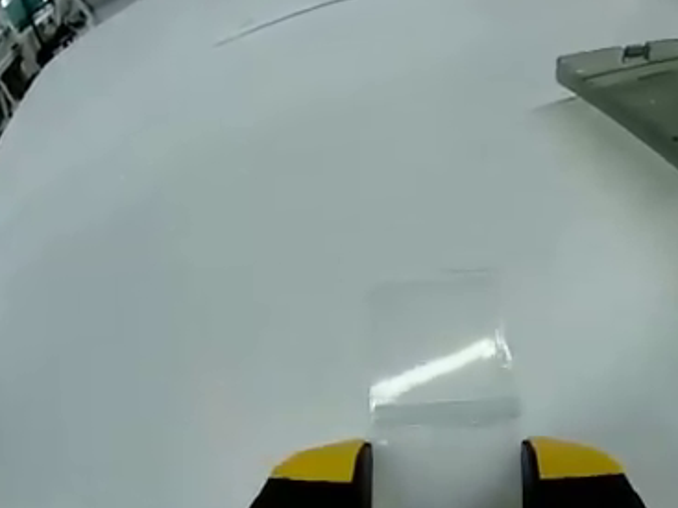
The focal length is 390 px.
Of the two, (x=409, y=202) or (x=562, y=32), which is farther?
(x=562, y=32)

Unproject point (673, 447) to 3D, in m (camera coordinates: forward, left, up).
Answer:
(0.089, -0.116, -0.072)

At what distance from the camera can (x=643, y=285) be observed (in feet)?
0.41

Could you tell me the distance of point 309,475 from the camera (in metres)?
0.09

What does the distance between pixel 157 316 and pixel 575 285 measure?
188 millimetres

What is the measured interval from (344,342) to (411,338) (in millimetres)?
25

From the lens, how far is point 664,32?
242 mm

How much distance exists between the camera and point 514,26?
25.8 centimetres

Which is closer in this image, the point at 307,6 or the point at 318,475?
the point at 318,475

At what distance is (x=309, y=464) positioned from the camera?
94 millimetres

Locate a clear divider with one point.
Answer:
[436,361]

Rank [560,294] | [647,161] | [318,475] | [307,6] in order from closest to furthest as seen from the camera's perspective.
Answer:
[318,475] < [560,294] < [647,161] < [307,6]

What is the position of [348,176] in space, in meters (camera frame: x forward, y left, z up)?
(0.192, -0.004, 0.038)

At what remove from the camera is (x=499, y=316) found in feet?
0.45

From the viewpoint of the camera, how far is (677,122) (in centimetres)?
13.9

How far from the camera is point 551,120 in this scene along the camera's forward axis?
0.19 metres

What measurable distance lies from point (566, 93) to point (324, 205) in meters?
0.17

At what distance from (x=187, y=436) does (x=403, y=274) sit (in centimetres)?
11.3
